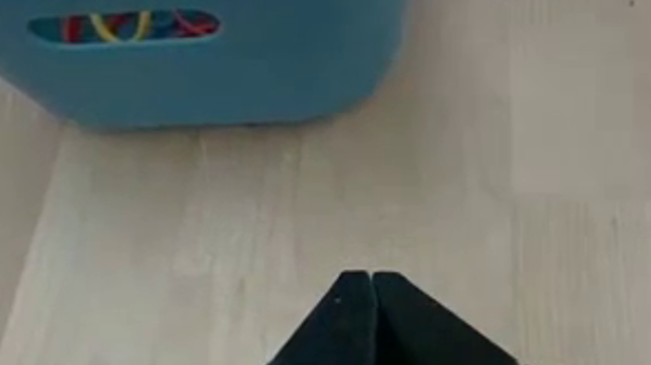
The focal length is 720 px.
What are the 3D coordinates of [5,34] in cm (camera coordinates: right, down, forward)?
(-7.7, -3.6, 16.8)

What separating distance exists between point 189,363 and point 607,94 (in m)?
0.141

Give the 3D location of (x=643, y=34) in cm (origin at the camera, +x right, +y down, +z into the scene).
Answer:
(9.5, -4.4, 21.9)

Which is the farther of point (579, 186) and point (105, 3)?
point (579, 186)

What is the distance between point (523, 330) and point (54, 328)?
0.420 ft

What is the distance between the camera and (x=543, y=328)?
183 mm

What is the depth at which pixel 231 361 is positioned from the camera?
0.620ft

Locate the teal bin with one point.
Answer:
(151, 21)

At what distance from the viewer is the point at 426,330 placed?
3.33 inches

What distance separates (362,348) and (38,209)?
0.553ft

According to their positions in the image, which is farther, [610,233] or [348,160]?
[348,160]

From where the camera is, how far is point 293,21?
6.48 inches

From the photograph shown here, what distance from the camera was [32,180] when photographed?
22.4 cm

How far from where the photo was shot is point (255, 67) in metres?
0.182

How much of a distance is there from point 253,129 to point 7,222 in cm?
8.2

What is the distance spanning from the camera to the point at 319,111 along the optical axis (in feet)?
0.683

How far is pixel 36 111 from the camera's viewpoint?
237 mm

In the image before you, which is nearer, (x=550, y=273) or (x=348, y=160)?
(x=550, y=273)
